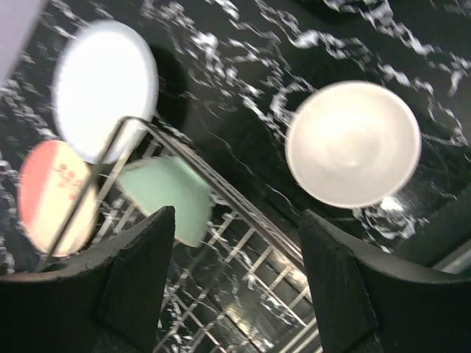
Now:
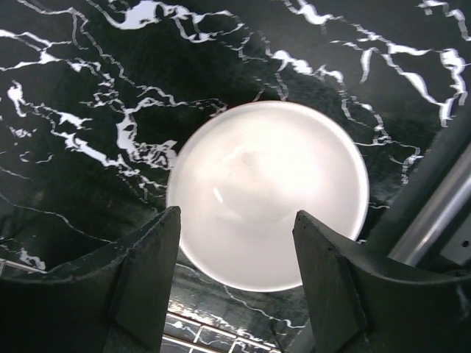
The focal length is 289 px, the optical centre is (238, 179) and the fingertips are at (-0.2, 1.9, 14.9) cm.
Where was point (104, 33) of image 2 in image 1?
[285, 47]
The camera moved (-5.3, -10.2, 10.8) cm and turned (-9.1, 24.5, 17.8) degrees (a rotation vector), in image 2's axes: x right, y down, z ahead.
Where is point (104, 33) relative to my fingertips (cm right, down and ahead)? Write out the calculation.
In image 1: (285, 47)
Lens distortion: small
Corrected for the turn = (285, 47) rotated by (9.1, -24.5, -17.8) degrees = (101, -12)
Parallax in y = -12 − 33 = -45 px
Pixels from centre = -12 − 179 = -191 px
Depth = (focal length × move down − pixels from centre × move ahead) / parallax = (289 × (-10.2) − (-191) × 10.8) / (-45) = (-2947.8 − (-2062.8)) / (-45) = -885 / (-45) = 19.7 cm
Right of the camera ≈ -9.3 cm
Down from the camera ≈ -10.1 cm
Offset = (right, down, depth) − fingertips = (-9.3, -10.1, 19.7) − (-0.2, 1.9, 14.9) = (-9.1, -12.0, 4.8) cm
Between the fingers? no
